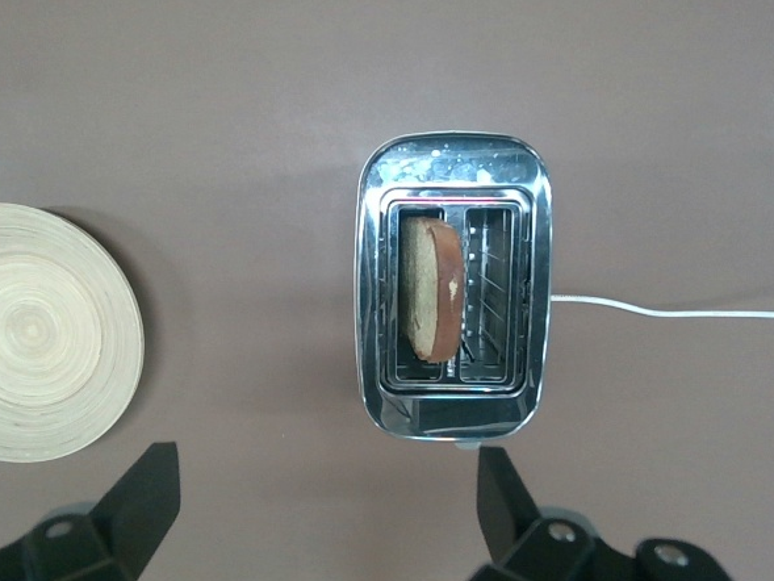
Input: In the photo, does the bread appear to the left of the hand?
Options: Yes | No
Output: No
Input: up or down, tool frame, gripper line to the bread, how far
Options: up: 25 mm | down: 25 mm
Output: up: 25 mm
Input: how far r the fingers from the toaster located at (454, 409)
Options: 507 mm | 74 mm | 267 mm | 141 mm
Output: 267 mm
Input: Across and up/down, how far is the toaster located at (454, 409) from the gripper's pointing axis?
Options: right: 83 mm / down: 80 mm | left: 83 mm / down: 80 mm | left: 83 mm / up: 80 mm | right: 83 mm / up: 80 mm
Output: right: 83 mm / down: 80 mm
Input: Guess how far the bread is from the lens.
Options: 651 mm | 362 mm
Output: 362 mm
